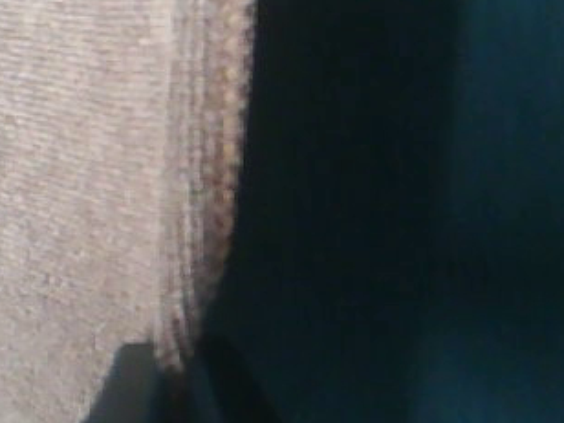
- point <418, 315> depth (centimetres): 13
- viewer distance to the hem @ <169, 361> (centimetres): 11
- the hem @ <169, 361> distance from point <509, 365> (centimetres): 5
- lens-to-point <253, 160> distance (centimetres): 14
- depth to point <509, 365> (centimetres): 13
